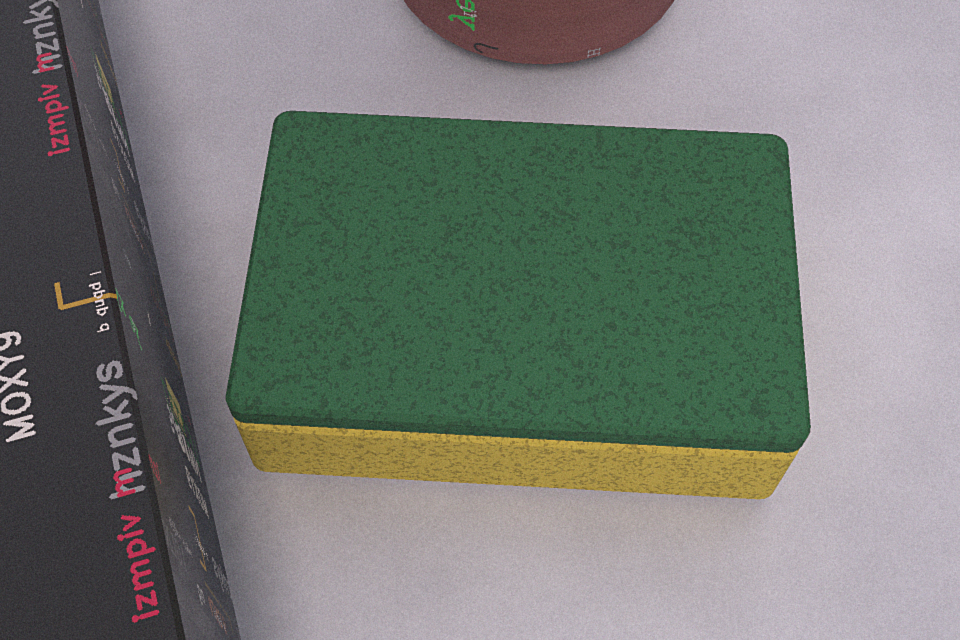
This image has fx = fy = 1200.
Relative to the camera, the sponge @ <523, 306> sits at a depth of 7.9 inches.
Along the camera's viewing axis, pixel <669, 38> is 10.5 inches out.
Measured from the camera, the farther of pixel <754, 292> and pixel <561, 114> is pixel <561, 114>.
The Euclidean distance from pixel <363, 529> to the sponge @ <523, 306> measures 2.0 inches.
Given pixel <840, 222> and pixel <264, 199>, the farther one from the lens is pixel <840, 222>.
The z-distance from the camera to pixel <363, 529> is 8.4 inches.
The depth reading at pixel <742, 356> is 7.7 inches.
